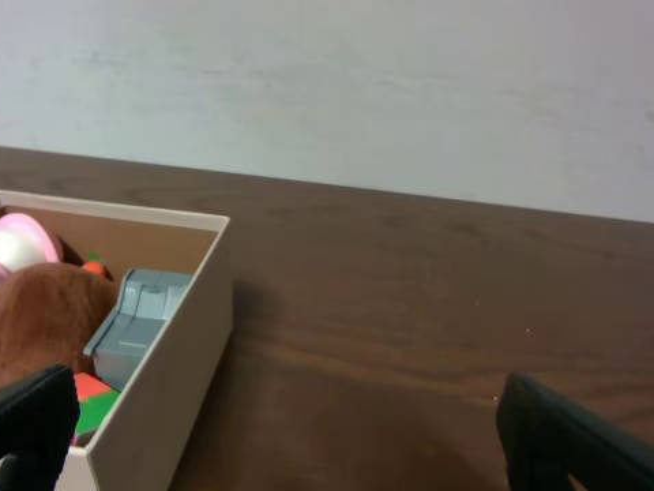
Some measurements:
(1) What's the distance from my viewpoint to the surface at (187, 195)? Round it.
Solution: 55 cm
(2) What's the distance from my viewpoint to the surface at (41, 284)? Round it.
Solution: 24 cm
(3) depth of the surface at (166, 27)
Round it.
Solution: 53 cm
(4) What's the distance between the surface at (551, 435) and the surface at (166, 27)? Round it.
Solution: 60 cm
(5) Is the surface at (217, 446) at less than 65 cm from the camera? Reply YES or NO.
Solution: YES
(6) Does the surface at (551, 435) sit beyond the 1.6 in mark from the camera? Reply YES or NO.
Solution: YES
